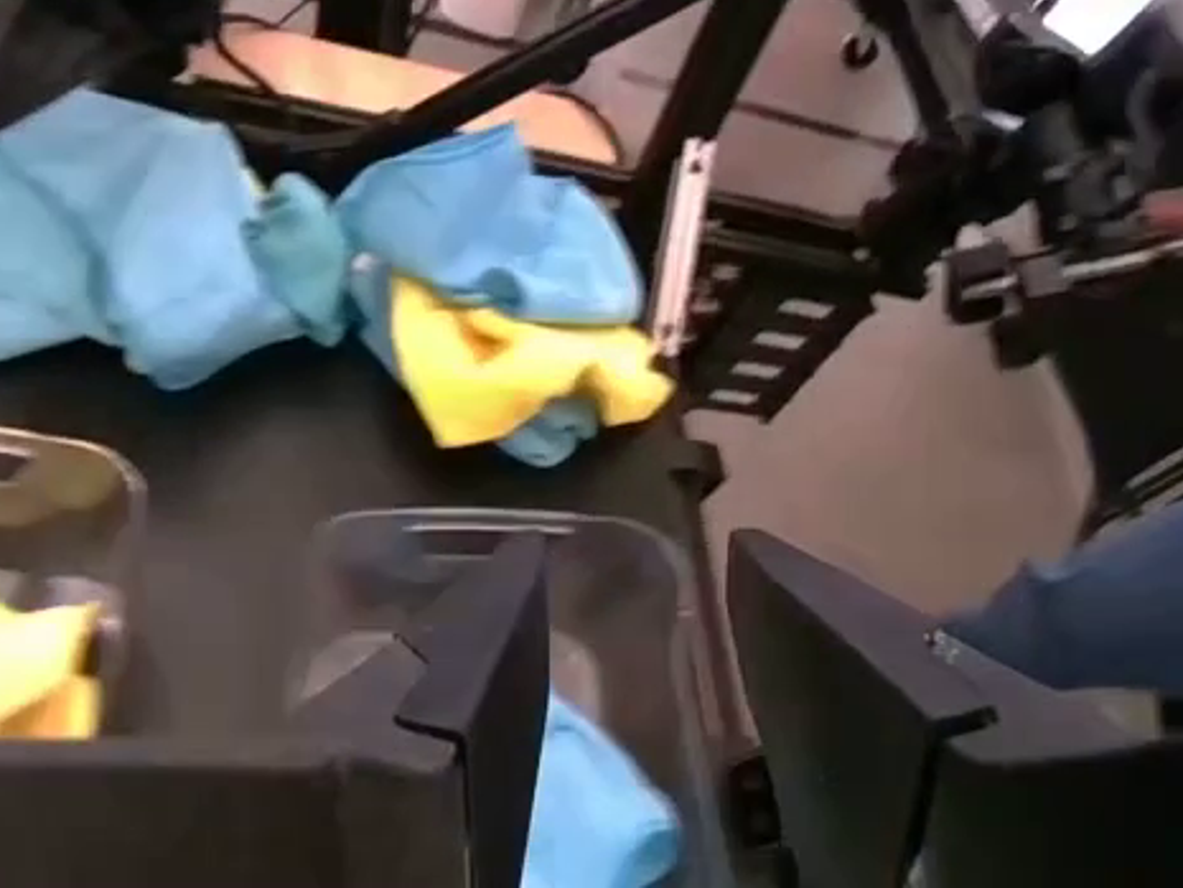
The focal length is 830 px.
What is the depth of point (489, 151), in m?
0.491
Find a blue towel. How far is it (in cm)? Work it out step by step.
Position in the image: (499, 235)
Opposite edges: (383, 162), (638, 294)
Size in pixels = √((638 − 383)² + (294 − 162)²) = 287 px
Physical size ≈ 17.1 cm
Depth = focal length × physical size ÷ size in pixels = 830 × 17.1 ÷ 287 = 49.5 cm
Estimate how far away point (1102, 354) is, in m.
2.101
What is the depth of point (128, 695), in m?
0.373
